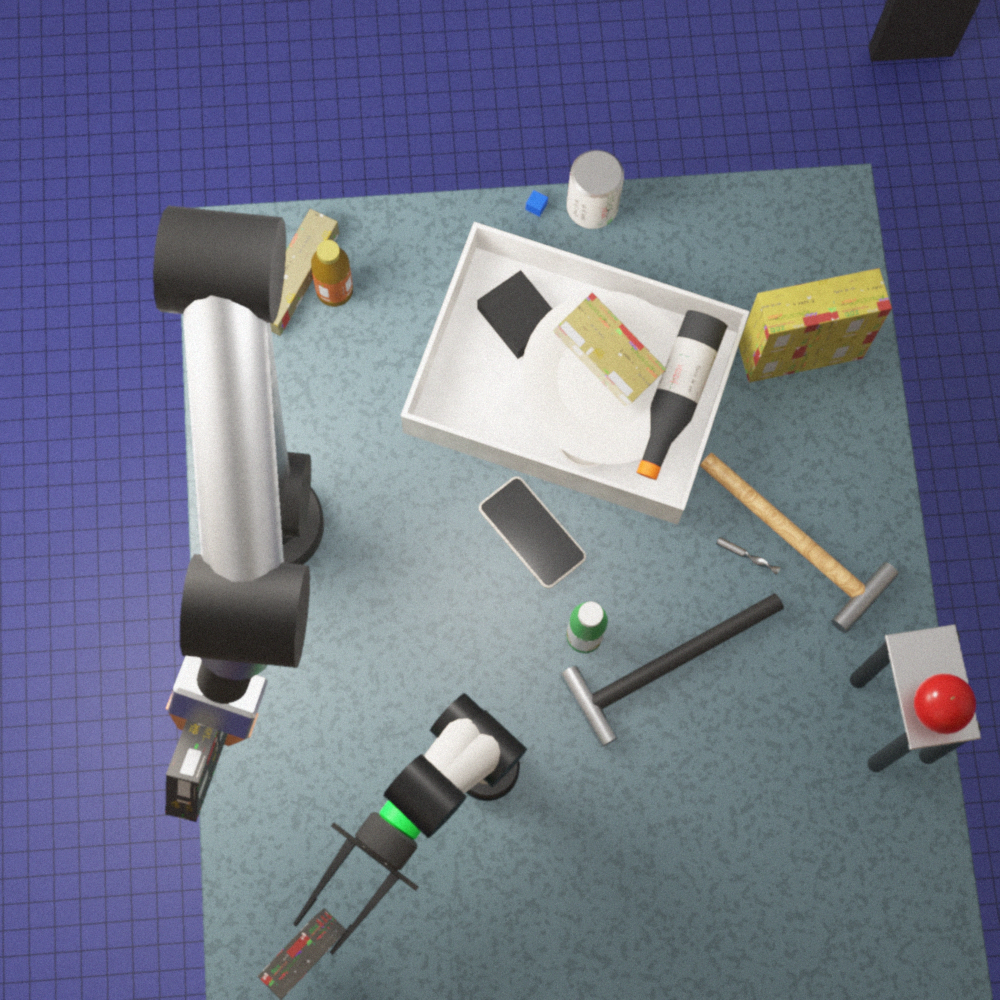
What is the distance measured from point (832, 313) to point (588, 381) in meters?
0.34

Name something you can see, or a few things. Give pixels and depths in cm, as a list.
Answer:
- box (609, 349): 253.2 cm
- bottle (586, 627): 245.6 cm

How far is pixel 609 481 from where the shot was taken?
2554 mm

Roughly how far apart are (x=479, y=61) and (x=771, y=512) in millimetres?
1475

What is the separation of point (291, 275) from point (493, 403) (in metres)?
0.33

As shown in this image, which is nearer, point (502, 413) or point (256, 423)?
point (256, 423)

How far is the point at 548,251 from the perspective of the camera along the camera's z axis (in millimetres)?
2649

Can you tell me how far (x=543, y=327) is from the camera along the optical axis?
260.0 centimetres

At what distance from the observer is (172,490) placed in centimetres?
346.5

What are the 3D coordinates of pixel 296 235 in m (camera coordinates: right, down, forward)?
(-0.286, -0.371, 2.679)

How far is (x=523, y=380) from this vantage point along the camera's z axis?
258.6 cm

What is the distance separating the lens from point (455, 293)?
2663 mm

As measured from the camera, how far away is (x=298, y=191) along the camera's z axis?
3.63 metres

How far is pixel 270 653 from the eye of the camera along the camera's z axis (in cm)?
196.4

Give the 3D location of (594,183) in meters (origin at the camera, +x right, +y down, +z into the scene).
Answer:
(0.130, -0.437, 2.636)

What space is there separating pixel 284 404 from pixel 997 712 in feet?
4.84

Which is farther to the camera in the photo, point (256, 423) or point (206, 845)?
point (206, 845)

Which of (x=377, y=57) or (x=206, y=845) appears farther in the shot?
(x=377, y=57)
